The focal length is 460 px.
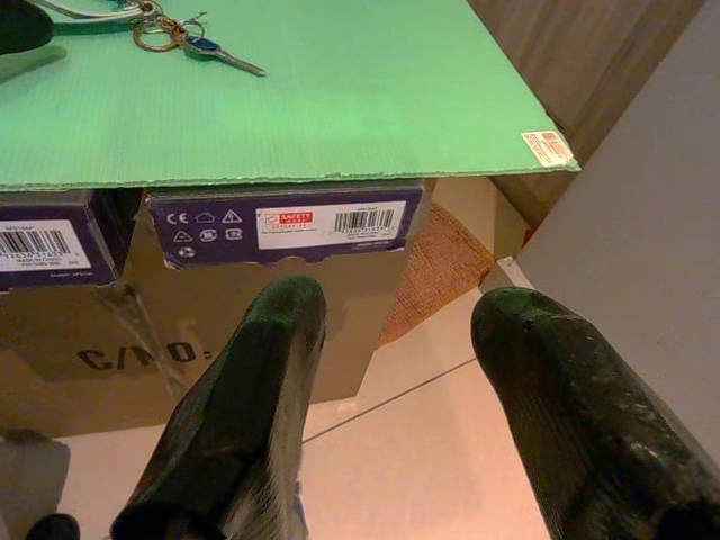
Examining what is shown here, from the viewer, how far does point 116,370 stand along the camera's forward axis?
48.2 centimetres

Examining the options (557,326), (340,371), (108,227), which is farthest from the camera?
(340,371)

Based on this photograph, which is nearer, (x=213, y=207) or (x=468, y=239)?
(x=213, y=207)

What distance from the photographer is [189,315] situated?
0.41 meters

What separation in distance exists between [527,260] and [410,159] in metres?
0.61

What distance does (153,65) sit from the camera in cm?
25.4

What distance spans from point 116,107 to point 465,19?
25.0 centimetres

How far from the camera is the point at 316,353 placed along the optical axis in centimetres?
10.1

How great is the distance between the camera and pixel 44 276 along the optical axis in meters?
0.22

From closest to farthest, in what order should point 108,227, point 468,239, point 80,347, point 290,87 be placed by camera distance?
point 108,227, point 290,87, point 80,347, point 468,239

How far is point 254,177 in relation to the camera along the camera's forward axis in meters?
0.21

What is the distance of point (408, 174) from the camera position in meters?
0.23

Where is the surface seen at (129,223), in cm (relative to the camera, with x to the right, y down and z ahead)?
(-11.5, -2.1, 23.0)

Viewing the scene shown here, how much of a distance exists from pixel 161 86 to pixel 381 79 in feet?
0.41

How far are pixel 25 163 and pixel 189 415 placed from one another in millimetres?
204

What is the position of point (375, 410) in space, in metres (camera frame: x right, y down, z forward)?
(0.026, 0.226, 0.707)

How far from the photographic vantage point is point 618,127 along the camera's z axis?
21.91 inches

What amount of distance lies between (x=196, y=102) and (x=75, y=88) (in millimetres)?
61

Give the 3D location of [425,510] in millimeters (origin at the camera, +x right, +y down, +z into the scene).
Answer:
(95, 346, 639)

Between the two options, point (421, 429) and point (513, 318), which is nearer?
point (513, 318)

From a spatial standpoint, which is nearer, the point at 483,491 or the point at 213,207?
the point at 213,207

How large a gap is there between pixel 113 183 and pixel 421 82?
0.18 meters

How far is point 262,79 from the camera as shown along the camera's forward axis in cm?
26.0
